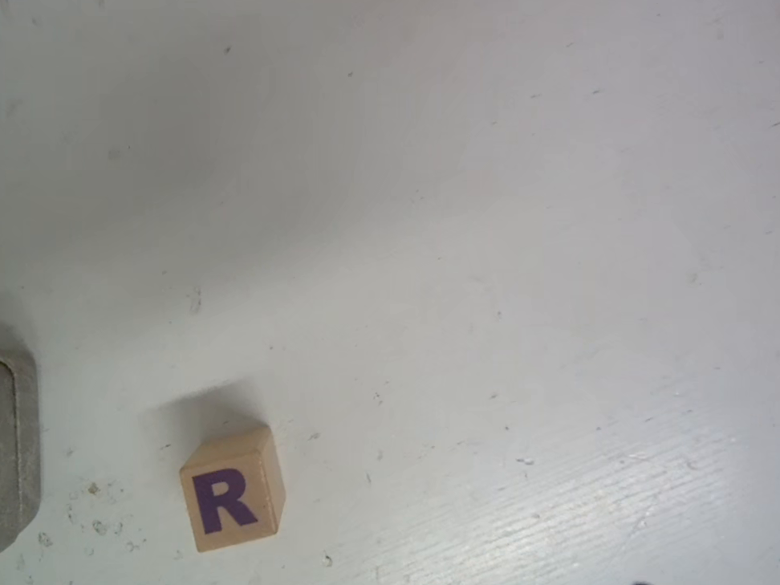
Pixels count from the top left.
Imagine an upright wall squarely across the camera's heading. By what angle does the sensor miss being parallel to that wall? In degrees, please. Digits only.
85

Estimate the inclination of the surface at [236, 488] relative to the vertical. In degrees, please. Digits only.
89

